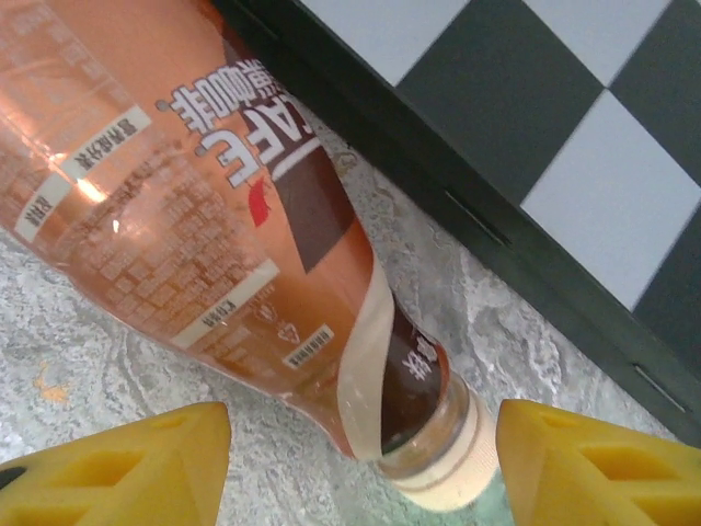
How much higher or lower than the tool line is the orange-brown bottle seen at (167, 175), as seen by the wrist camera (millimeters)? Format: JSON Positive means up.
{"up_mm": 55}
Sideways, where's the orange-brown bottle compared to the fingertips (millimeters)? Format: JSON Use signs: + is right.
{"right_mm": -31}
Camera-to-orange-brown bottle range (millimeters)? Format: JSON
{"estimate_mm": 66}
